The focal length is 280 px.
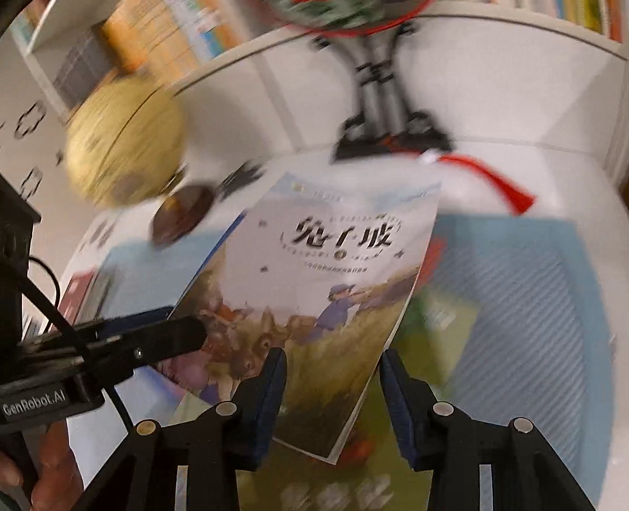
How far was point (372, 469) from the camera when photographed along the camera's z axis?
125 millimetres

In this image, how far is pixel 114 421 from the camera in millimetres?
216

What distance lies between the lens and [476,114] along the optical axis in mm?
264

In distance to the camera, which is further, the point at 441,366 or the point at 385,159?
the point at 385,159

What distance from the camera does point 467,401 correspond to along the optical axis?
0.137m

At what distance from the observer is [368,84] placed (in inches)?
10.41

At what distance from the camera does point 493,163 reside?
0.260 m

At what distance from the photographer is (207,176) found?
0.472 metres

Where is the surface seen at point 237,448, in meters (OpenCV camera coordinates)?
(-0.022, 0.052, 0.061)

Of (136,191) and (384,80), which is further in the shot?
(136,191)

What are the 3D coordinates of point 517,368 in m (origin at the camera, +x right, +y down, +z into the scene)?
(0.134, 0.071, 0.135)

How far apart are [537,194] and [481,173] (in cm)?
6.8

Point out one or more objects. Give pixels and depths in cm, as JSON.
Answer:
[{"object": "green book", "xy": [335, 497], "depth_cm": 12.0}, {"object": "pale blue mat", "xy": [528, 304], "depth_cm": 15.6}]

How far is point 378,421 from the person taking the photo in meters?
0.143

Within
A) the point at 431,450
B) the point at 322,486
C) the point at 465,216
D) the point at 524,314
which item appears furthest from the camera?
the point at 465,216

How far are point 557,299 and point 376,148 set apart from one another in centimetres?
26.1

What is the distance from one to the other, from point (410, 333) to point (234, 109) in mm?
378

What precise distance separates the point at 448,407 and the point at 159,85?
0.426 meters
